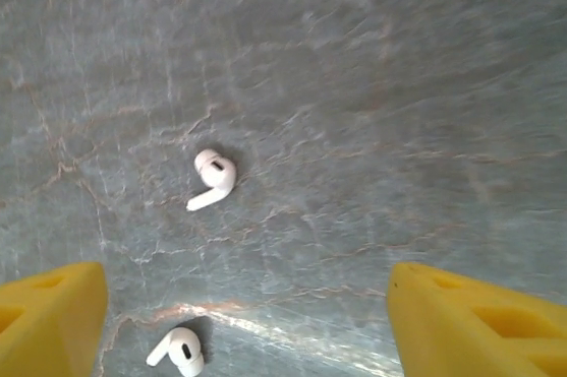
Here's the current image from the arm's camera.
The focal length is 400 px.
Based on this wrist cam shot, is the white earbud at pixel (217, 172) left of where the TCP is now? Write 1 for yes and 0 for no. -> 1
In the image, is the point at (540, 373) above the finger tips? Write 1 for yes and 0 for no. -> 0
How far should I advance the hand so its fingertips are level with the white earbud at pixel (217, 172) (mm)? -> 85
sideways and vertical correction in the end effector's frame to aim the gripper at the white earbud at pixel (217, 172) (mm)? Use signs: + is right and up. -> -13, -23
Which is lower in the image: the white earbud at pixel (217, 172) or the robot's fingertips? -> the robot's fingertips
